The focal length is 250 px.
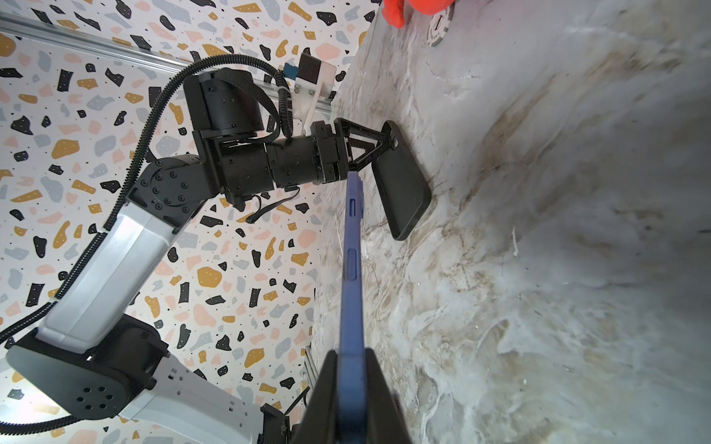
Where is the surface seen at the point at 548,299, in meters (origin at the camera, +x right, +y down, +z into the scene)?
(0.109, 0.041, 0.137)

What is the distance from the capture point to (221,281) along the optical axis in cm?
71.8

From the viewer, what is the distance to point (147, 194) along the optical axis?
0.821ft

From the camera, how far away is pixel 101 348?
30.5 cm

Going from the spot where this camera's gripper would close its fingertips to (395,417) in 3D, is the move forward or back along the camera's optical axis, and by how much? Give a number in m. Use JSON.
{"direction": "back", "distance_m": 0.031}

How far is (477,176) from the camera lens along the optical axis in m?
0.194

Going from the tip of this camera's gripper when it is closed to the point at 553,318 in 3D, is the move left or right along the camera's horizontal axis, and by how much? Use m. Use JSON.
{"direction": "right", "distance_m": 0.110}

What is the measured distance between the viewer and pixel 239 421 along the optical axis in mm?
387

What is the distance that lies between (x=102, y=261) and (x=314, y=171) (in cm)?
24.0

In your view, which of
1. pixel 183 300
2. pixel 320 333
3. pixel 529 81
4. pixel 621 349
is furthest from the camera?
pixel 183 300

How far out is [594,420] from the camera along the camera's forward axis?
0.114 metres

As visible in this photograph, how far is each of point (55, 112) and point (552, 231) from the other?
1.018 meters

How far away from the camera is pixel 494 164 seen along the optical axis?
18.0 centimetres

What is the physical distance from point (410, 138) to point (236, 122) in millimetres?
194

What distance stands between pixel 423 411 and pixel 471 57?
0.297 meters

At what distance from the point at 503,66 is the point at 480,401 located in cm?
22.3

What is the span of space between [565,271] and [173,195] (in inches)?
12.68

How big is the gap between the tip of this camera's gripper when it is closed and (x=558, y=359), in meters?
0.116

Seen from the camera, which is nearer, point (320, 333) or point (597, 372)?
point (597, 372)

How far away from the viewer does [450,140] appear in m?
0.228

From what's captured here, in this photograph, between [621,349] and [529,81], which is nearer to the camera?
[621,349]

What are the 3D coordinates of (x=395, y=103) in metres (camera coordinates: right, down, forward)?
(0.061, -0.151, 0.346)

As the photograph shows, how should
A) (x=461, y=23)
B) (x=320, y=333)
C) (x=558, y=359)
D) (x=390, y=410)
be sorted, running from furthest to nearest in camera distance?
(x=320, y=333), (x=461, y=23), (x=558, y=359), (x=390, y=410)

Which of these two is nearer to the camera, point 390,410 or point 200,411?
point 390,410

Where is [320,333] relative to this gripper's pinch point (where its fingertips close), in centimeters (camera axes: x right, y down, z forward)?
(-7.4, 21.1, 51.9)

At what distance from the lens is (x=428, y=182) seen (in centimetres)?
25.4

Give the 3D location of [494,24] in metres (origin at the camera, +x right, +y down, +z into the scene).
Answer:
(0.111, -0.143, 0.194)
